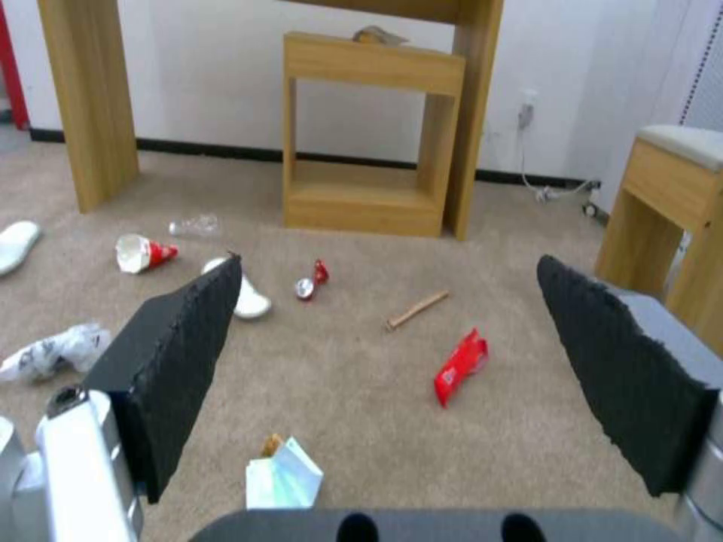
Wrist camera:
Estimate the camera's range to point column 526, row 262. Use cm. Looks like 131.0 cm.
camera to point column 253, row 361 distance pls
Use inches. About 31.5 in.
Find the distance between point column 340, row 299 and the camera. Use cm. Maybe 101.0 cm.
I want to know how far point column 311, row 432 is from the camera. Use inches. Depth: 26.9 in.
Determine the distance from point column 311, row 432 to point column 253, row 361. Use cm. About 20.3 cm, straight-line.
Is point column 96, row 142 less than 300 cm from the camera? yes
